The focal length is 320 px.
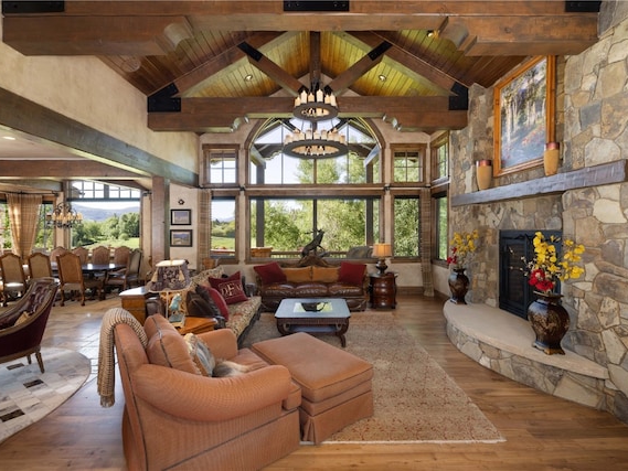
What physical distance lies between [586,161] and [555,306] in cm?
143

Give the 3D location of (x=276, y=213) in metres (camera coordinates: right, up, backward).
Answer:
(-0.95, 0.57, -8.21)

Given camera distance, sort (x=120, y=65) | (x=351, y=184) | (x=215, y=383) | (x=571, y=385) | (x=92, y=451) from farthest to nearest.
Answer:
1. (x=351, y=184)
2. (x=120, y=65)
3. (x=571, y=385)
4. (x=92, y=451)
5. (x=215, y=383)

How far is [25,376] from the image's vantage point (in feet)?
11.6

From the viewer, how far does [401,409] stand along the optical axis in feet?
8.99

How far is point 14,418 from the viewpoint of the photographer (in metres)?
2.76

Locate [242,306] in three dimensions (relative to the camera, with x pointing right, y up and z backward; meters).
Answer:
(-1.09, -1.08, -4.91)

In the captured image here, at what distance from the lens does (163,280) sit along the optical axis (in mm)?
3153

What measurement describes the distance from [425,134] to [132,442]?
312 inches

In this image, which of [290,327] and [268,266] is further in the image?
[268,266]

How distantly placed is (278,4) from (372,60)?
3.24 metres

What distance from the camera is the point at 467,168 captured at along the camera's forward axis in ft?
17.9

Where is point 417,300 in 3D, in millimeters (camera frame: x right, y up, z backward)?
(2301, -1436, -6936)

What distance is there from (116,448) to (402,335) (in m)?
3.57

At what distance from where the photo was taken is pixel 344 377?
2420mm

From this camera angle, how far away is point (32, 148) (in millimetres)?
5667

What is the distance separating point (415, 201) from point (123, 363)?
23.6 ft

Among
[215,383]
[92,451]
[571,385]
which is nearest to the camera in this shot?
[215,383]

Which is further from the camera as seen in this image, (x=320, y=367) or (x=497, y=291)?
(x=497, y=291)

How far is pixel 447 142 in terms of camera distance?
275 inches

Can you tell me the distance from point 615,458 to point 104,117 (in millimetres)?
6278

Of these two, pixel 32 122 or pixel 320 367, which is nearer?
pixel 320 367

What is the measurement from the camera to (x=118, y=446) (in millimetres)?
2396
